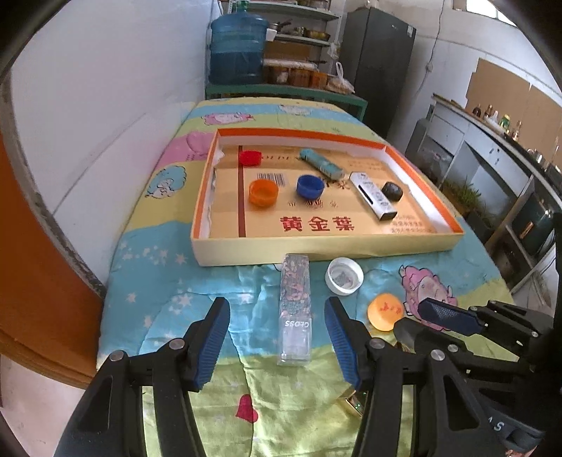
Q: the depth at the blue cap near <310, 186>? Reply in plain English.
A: Relative to the camera, the blue cap near <310, 186> sits at a depth of 231 mm.
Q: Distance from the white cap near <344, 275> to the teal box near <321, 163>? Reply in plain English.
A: The teal box near <321, 163> and the white cap near <344, 275> are 163 mm apart.
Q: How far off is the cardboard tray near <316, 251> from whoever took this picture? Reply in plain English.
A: The cardboard tray near <316, 251> has a depth from the camera of 169 mm.
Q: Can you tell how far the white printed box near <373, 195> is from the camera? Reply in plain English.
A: Looking through the camera, the white printed box near <373, 195> is about 237 mm away.
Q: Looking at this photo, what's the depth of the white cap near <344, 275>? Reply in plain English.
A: From the look of it, the white cap near <344, 275> is 169 mm from the camera.
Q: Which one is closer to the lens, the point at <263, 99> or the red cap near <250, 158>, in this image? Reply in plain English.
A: The point at <263, 99> and the red cap near <250, 158> differ in depth, and the closer of them is the red cap near <250, 158>.
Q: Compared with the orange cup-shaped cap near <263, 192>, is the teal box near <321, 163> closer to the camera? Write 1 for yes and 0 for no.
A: 0
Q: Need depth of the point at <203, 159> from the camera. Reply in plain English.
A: The scene depth at the point at <203, 159> is 279 mm.
